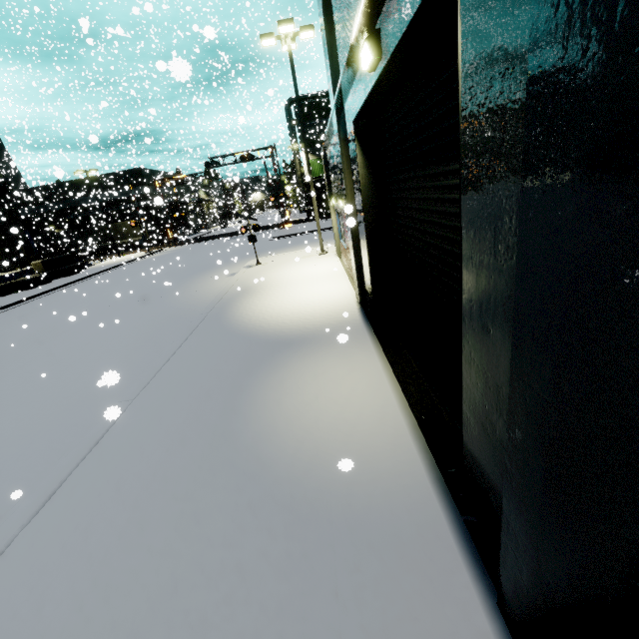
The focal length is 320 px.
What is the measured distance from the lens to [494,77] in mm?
1759

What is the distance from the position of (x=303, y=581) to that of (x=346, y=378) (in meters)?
3.21

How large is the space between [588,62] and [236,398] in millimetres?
5713

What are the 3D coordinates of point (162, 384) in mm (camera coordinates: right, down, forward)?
(-3293, 1370, 6691)

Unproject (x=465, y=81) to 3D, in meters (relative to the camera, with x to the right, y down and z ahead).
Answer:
(0.94, -1.53, 2.05)

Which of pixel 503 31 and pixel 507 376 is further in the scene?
pixel 507 376

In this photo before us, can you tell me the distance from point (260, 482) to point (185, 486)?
98cm

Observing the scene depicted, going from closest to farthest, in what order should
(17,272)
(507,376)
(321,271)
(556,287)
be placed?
(556,287), (507,376), (321,271), (17,272)

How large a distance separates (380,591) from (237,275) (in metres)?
15.1

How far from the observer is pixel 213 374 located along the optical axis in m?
6.70

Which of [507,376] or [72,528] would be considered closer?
[507,376]

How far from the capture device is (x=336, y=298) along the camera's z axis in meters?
10.1

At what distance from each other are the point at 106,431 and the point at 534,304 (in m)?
6.38

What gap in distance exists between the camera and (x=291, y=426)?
4.75 meters

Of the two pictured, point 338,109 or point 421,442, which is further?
point 338,109

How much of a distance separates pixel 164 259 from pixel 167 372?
92.7 feet

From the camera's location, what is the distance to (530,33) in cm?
117

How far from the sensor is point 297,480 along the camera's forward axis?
383 cm

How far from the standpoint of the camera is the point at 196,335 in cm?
909

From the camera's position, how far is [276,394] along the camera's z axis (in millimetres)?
5613

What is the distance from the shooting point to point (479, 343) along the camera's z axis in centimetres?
248

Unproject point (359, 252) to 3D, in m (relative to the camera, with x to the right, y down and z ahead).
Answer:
(1.07, -1.79, 8.47)

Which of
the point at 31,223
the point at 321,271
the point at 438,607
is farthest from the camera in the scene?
the point at 31,223
